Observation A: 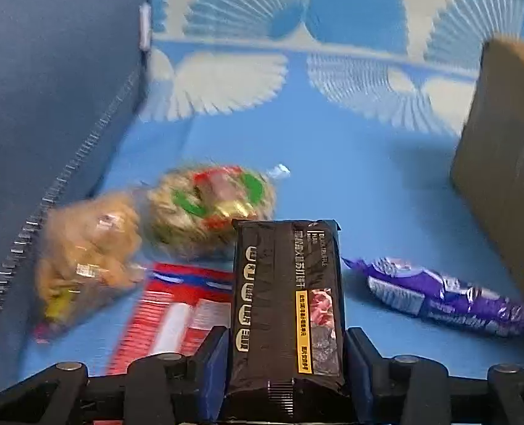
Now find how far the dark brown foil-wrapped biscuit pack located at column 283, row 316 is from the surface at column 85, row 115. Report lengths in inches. 9.3
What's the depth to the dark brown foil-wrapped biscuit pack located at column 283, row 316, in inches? 5.9
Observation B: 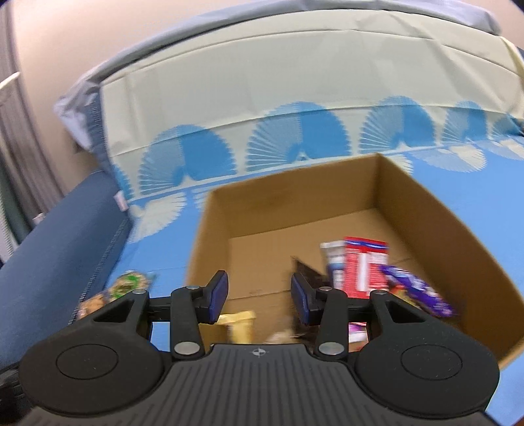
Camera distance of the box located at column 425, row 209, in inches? 9.7
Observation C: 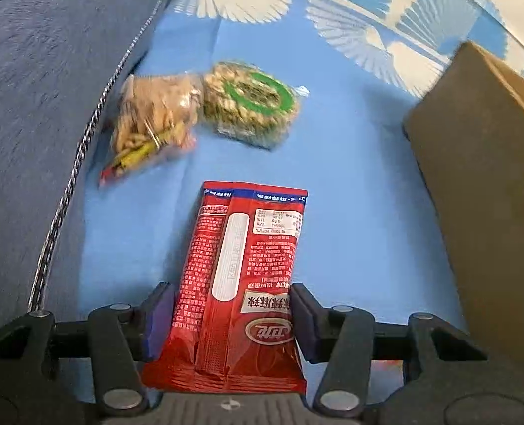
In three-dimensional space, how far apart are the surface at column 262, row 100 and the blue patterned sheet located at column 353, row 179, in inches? 3.9
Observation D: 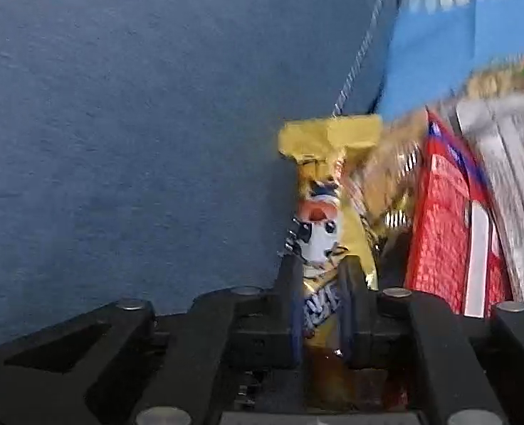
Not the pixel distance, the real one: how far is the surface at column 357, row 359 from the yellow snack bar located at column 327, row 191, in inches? 2.6
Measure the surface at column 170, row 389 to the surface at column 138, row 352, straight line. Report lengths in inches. 0.9
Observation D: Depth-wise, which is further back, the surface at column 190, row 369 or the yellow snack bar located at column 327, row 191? yellow snack bar located at column 327, row 191
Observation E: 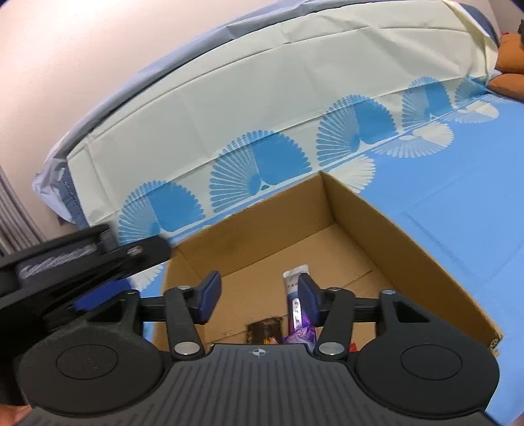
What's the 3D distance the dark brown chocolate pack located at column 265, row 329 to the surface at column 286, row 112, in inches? 19.8
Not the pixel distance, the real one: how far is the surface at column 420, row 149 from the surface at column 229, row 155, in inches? 19.2
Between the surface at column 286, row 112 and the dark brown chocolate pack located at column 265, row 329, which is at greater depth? surface at column 286, row 112
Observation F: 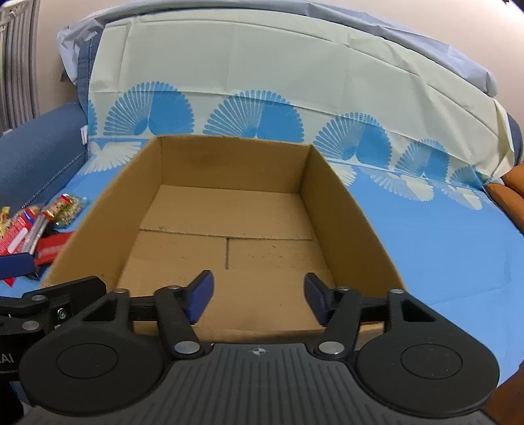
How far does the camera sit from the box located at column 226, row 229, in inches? 13.9
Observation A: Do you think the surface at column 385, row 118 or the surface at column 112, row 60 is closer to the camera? surface at column 112, row 60
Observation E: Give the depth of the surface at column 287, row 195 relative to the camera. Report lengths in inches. 14.6
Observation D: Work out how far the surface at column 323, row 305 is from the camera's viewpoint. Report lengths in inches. 5.6
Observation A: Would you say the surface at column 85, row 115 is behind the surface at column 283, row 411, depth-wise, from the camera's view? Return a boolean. true
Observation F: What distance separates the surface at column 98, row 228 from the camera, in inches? 7.3
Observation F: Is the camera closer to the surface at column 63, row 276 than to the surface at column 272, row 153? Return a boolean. true
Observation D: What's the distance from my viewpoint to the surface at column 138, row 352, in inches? 3.6
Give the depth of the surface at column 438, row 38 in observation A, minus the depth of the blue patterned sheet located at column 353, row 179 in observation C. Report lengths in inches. 9.0
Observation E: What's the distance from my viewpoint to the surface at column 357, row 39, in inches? 20.2
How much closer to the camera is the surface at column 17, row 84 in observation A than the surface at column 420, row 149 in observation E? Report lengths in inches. 11.7
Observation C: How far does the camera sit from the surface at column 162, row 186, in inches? 8.9
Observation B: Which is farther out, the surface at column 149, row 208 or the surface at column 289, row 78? surface at column 149, row 208
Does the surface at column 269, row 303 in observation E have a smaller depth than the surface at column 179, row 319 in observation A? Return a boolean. false
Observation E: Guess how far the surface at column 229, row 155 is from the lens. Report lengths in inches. 23.3
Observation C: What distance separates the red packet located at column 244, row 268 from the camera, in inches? 6.2
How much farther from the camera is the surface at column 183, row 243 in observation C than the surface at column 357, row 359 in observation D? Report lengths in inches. 4.1
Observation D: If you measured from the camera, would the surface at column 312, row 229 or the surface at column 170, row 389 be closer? surface at column 170, row 389
